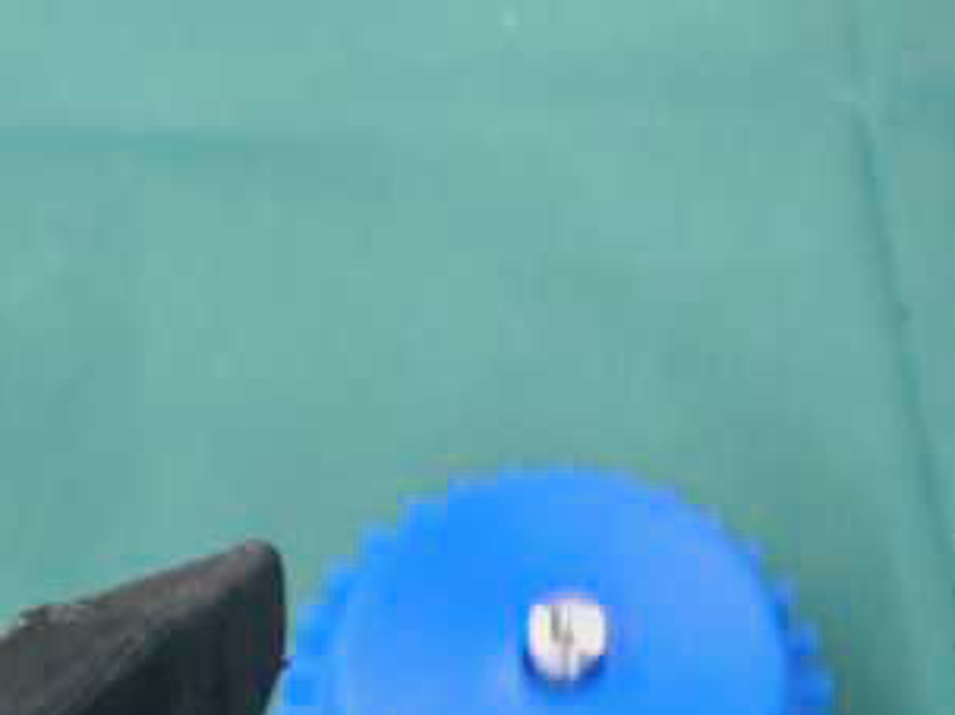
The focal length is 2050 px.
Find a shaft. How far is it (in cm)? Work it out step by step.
Location: (562, 631)
Edge pixels: (568, 593), (568, 681)
Span in the image = 681 - 593 = 88 px
Actual span: about 1.4 cm
Depth = focal length * actual span / span in the image = 2050 * 1.4 / 88 = 32.6 cm
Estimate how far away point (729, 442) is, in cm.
39.1
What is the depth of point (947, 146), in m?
0.433
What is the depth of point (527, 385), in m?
0.395
